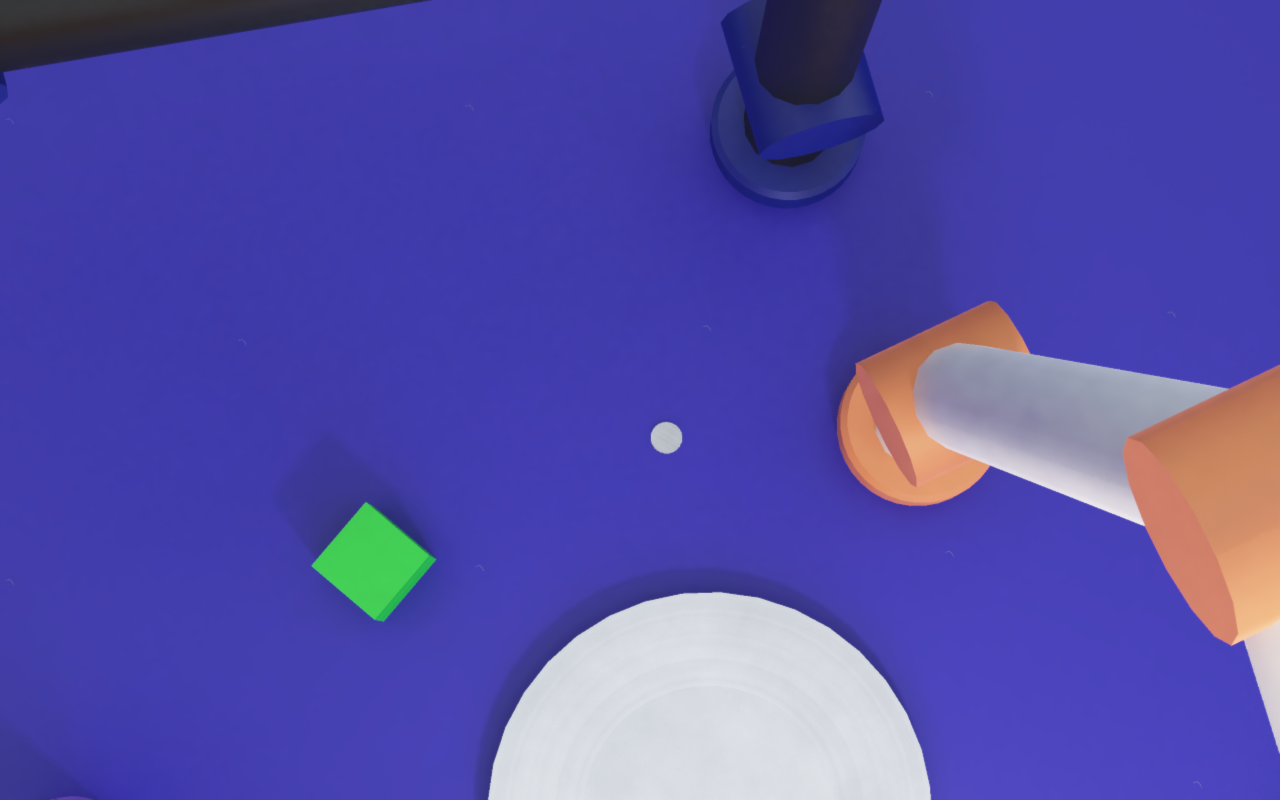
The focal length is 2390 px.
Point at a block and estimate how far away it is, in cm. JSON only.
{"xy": [373, 562], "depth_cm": 143.0}
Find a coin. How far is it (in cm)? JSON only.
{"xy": [666, 437], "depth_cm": 148.6}
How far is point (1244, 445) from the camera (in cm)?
75.6
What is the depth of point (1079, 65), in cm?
151.5
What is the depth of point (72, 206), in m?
1.51
